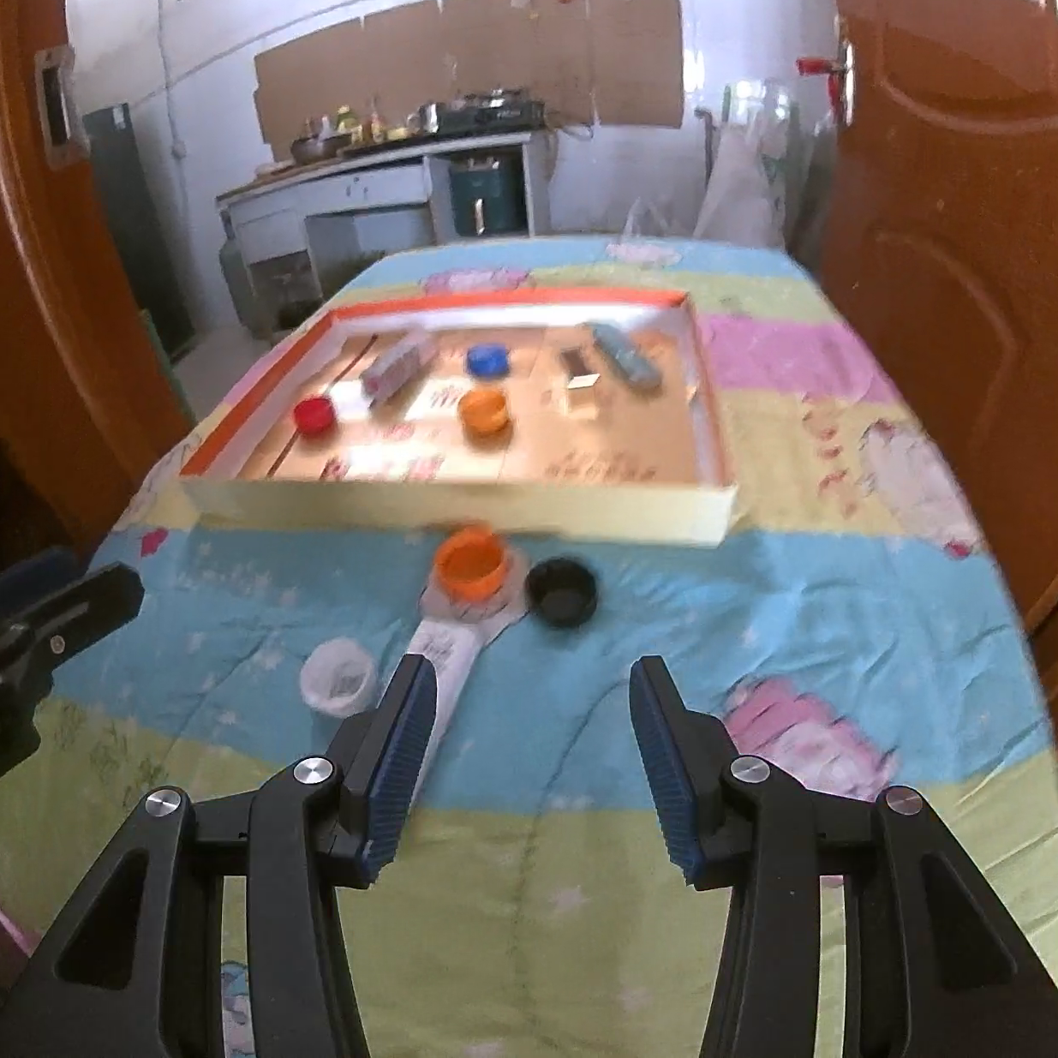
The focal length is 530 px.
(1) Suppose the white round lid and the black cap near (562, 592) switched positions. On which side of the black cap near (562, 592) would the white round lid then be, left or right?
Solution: right
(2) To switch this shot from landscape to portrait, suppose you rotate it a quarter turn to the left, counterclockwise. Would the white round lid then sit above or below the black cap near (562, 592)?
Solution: below
